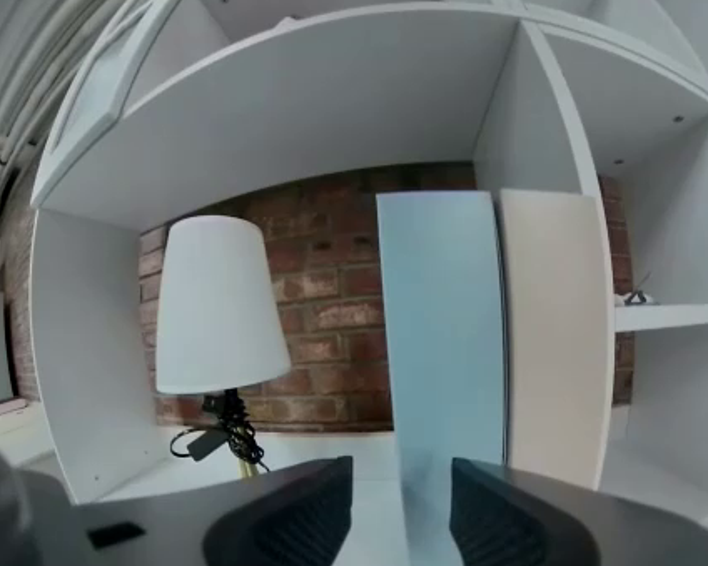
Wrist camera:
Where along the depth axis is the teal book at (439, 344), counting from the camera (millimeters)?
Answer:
109 mm.
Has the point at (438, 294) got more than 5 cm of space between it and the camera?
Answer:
Yes.
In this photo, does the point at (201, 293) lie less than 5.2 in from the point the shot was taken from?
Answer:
No.
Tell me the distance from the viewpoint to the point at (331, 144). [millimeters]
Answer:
352 mm.
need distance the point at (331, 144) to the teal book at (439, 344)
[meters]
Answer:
0.339 m.
